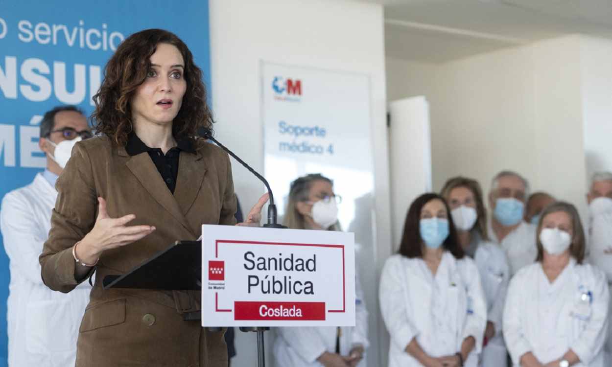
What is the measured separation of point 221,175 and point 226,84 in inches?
129

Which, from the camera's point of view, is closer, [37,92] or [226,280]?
[226,280]

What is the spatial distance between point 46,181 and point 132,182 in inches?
93.4

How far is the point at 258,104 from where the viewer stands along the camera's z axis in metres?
5.51

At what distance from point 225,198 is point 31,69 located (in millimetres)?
2755

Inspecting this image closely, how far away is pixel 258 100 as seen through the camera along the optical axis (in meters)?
5.51

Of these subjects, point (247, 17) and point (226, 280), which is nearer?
point (226, 280)

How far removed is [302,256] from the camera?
1852mm

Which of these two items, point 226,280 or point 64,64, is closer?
point 226,280

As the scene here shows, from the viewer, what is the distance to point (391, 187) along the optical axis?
251 inches

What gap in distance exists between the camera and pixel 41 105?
4535mm

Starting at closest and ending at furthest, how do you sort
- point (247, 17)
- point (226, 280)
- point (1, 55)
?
point (226, 280)
point (1, 55)
point (247, 17)

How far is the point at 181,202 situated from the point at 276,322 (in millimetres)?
402

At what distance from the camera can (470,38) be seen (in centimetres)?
749

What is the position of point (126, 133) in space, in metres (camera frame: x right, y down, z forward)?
(-0.44, -0.12, 2.04)

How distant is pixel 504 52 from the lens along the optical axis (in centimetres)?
797

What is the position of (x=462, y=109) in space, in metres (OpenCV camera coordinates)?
(1.56, -0.74, 8.42)

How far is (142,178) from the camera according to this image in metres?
1.98

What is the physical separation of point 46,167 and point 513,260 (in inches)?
141

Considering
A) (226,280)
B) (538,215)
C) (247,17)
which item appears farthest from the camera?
(538,215)

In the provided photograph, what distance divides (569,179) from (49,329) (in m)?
5.01

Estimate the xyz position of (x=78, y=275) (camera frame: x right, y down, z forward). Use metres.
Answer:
(-0.51, 0.21, 1.88)

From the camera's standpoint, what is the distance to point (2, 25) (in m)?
4.48
